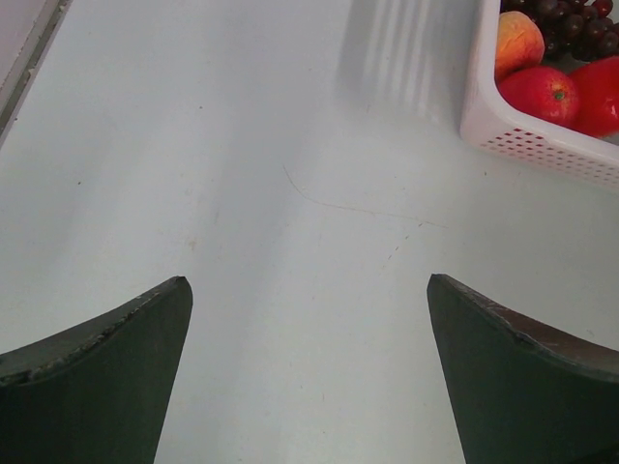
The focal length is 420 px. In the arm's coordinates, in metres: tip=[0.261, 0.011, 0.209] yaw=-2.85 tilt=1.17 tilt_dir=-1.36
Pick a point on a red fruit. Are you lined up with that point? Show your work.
Red fruit: pixel (609, 81)
Going straight down, the gripper lands at: (268, 327)
Gap right in the picture: about 0.305 m
Gap up in the picture: about 0.219 m
Picture right, in the arm's axes = (cos(yaw), sin(yaw)) = (cos(-2.85), sin(-2.85)) = (-0.958, -0.287)
Picture up, in the arm's axes = (-sin(yaw), cos(yaw)) = (0.287, -0.958)
Move = gap right * picture right + gap up * picture up = 0.305 * (-0.958, -0.287) + 0.219 * (0.287, -0.958) = (-0.229, -0.297) m
Target = tip + move = (0.261, 0.011) + (-0.229, -0.297) = (0.032, -0.286) m
Length of the move = sqrt((-0.229)^2 + (-0.297)^2) = 0.375 m
Lined up (within 0.02 m)? 0.375 >= 0.02, so no
